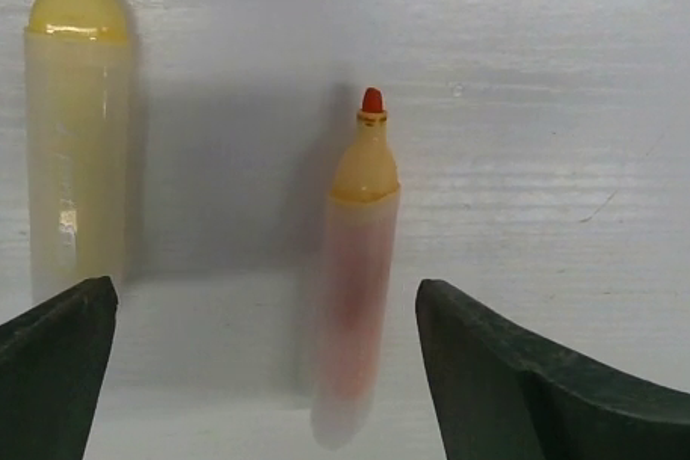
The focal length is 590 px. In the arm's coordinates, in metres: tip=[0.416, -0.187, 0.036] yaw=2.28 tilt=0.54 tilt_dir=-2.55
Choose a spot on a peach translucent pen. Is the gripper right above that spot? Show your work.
Peach translucent pen: at (366, 190)
Where the gripper would land: (262, 259)
Gap right in the image: about 0.027 m
Gap up in the image: about 0.023 m
Image right, in the arm's axes = (cos(yaw), sin(yaw)) = (cos(2.28), sin(2.28)) = (-0.651, 0.759)
Image up, in the arm's axes = (-sin(yaw), cos(yaw)) = (-0.759, -0.651)
Move = gap right * image right + gap up * image up = 0.027 * (-0.651, 0.759) + 0.023 * (-0.759, -0.651) = (-0.035, 0.006) m
New position = tip + move = (0.416, -0.187) + (-0.035, 0.006) = (0.381, -0.181) m
Distance to move = sqrt((-0.035)^2 + 0.006^2) = 0.036 m
Lined up (within 0.02 m)? 0.036 >= 0.02, so no
